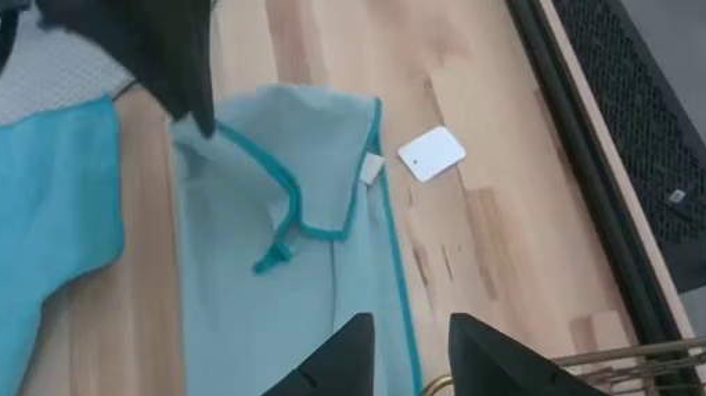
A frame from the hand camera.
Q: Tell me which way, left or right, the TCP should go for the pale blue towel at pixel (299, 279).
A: Left
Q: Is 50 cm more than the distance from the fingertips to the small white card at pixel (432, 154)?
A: Yes
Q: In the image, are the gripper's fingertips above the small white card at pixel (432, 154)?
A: No
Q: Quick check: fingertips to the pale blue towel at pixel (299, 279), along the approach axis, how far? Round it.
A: Around 21 cm
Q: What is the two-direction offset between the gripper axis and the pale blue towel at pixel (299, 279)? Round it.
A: Left 6 cm and down 8 cm
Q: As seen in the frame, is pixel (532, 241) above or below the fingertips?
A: Above
